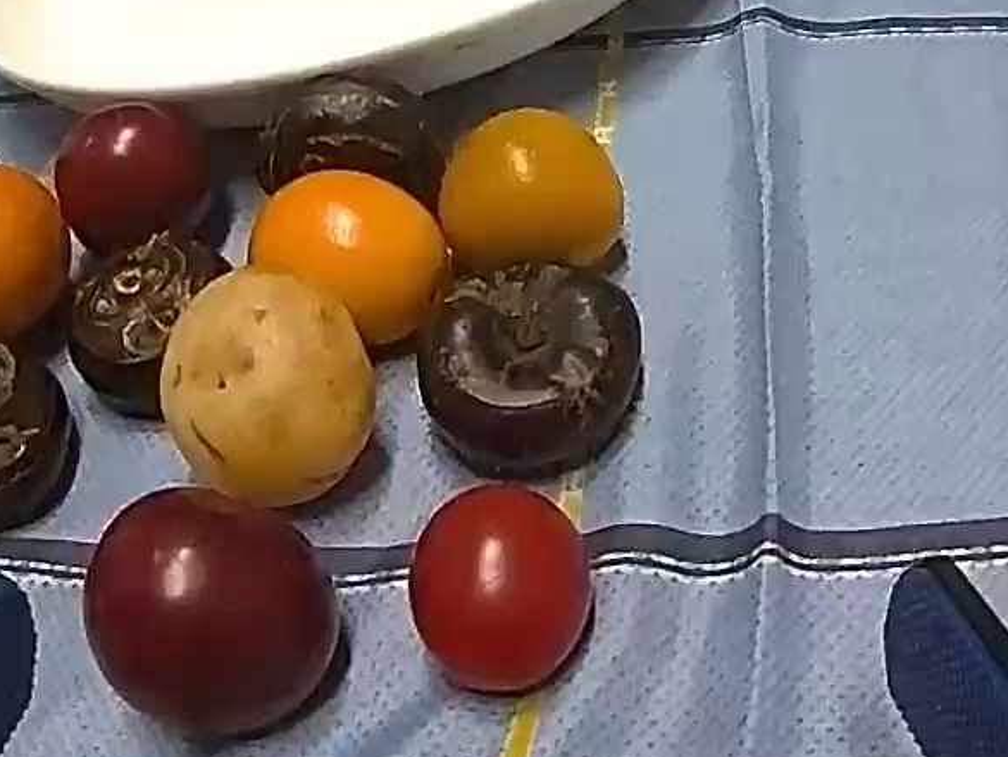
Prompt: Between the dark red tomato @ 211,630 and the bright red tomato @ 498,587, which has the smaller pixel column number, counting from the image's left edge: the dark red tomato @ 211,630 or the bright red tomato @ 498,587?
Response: The dark red tomato.

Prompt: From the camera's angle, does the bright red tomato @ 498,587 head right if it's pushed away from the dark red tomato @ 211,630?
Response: Yes.

